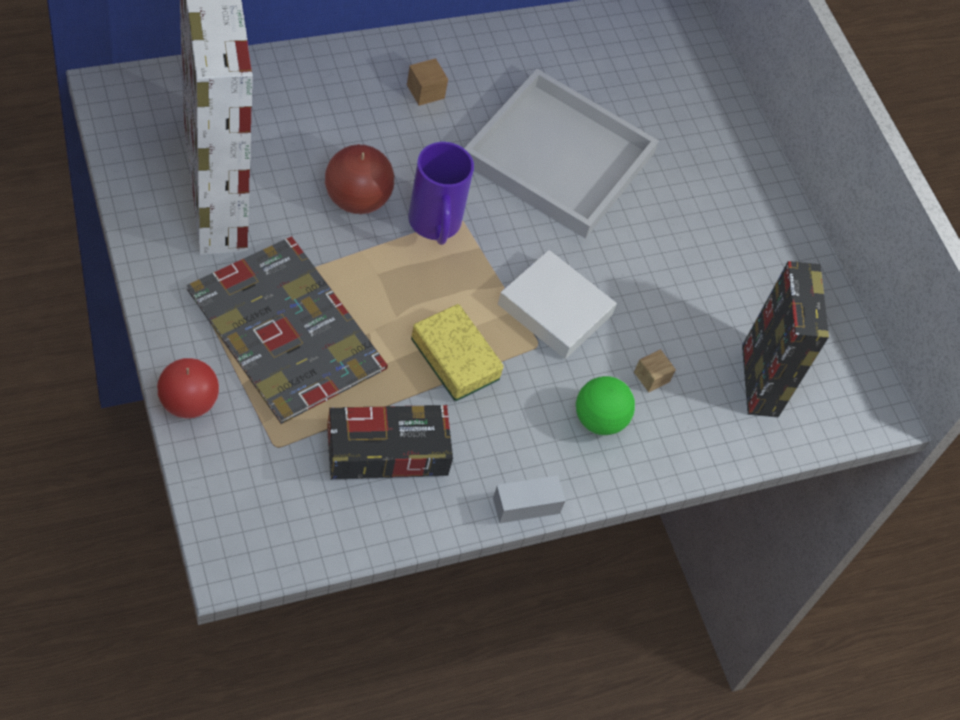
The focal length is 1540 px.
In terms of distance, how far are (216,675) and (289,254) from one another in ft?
2.898

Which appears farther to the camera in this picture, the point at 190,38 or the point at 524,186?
the point at 524,186

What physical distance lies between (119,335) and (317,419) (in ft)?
2.785

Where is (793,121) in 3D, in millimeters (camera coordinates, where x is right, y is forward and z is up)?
(400, 1966, 305)

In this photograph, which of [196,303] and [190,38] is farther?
[196,303]

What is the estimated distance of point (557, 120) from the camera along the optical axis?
1.974 m

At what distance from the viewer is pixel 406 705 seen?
2.419 meters

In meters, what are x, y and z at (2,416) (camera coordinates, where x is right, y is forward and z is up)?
(-0.800, 2.579, -0.095)

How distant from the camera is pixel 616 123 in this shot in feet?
6.436

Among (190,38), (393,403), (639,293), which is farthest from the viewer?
(639,293)

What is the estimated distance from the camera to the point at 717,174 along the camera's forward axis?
1970 mm

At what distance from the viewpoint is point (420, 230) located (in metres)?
1.840

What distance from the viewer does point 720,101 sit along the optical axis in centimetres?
203.7

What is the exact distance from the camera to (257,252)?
1790 millimetres

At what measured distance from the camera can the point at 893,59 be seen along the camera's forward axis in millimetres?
3326

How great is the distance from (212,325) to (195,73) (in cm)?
31.4

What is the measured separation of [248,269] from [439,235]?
0.227 metres

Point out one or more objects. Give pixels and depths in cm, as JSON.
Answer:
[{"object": "box", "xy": [785, 339], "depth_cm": 166.8}, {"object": "book", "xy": [286, 329], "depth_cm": 174.1}]
